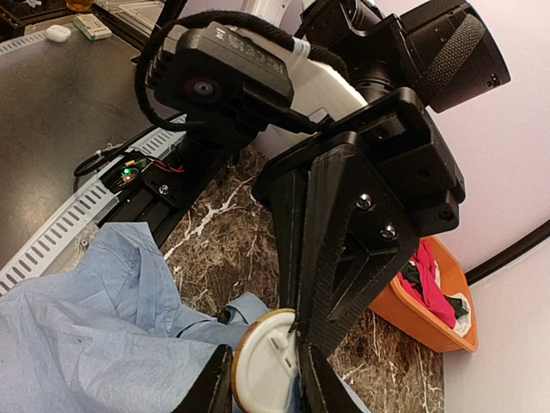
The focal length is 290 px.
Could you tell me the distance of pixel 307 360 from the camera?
8.3 cm

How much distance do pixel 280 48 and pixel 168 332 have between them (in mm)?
292

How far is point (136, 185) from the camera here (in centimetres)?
37.9

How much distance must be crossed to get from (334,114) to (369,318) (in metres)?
0.489

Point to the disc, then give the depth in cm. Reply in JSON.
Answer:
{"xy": [265, 361], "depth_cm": 8.7}

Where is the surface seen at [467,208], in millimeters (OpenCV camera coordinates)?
(493, 4, 610)

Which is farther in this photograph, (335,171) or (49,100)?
(49,100)

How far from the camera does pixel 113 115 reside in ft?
1.371

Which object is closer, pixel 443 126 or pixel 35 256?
pixel 35 256

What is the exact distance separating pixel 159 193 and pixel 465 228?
0.716 meters

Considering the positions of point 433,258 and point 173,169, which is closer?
point 173,169

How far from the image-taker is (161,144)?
0.448 meters

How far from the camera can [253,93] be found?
0.323ft

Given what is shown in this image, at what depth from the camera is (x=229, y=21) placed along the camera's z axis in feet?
0.305

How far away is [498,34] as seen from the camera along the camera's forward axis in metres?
0.364

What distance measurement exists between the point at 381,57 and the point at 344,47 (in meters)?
0.027

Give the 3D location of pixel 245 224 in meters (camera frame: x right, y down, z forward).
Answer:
(-0.034, 0.029, 0.465)

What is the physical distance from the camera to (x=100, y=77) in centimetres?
44.6
